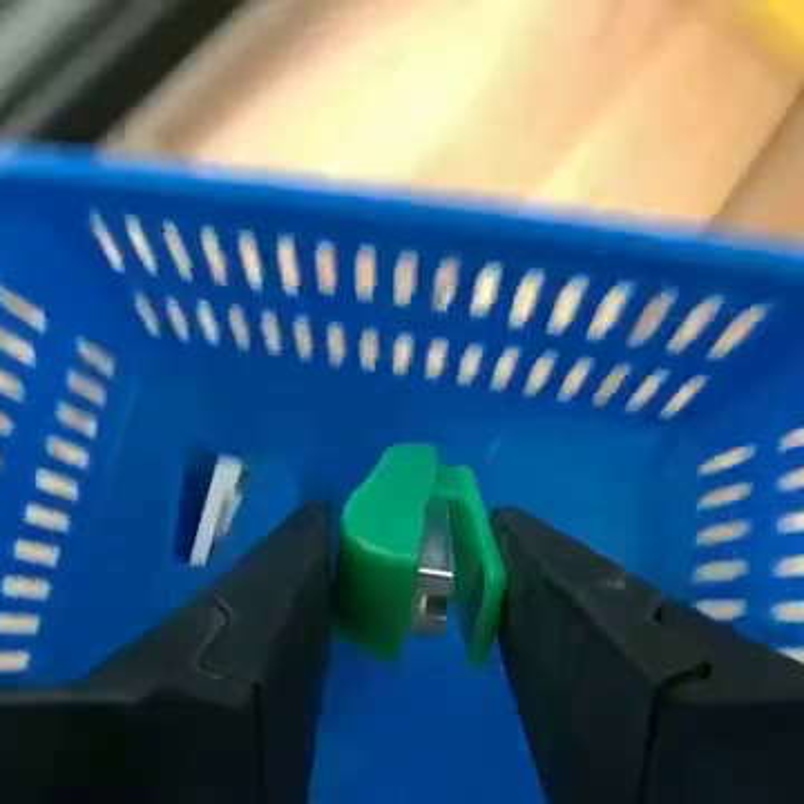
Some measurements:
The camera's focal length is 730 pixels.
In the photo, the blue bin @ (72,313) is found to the left of the gripper.
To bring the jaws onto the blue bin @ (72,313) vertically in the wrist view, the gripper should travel 2 cm up.
